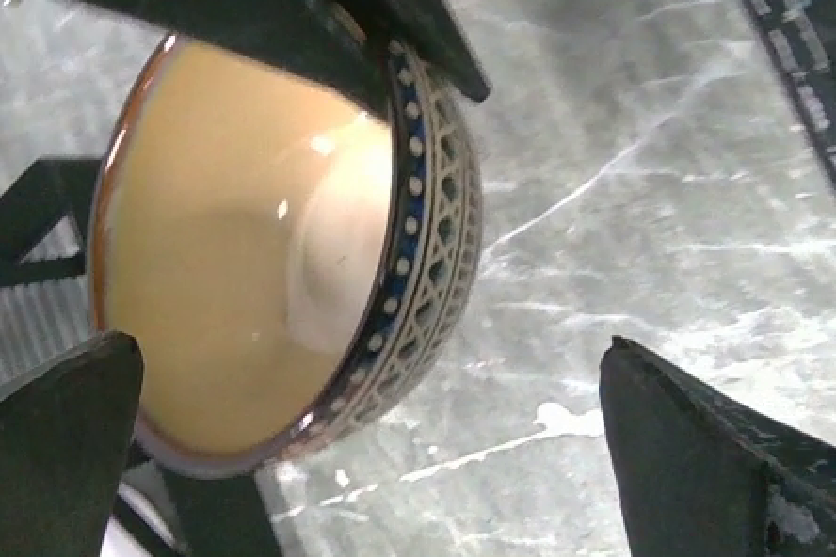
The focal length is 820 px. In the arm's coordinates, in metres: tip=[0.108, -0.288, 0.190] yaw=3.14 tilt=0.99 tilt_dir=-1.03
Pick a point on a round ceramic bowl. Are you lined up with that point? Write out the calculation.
Round ceramic bowl: at (283, 249)
Going straight down, the gripper lands at: (368, 350)
Offset right in the image ≈ -0.069 m
Offset up in the image ≈ 0.012 m
Image right, in the arm's axes = (cos(yaw), sin(yaw)) = (cos(3.14), sin(3.14)) = (-1.000, 0.002)
Image up, in the arm's axes = (-sin(yaw), cos(yaw)) = (-0.002, -1.000)
Move = offset right × image right + offset up × image up = -0.069 × (-1.000, 0.002) + 0.012 × (-0.002, -1.000) = (0.069, -0.012) m
Target = tip + move = (0.108, -0.288) + (0.069, -0.012) = (0.177, -0.300) m
Distance to move = √(0.069² + (-0.012)²) = 0.070 m
Lined up (within 0.02 m)? 0.070 ≥ 0.02, so no
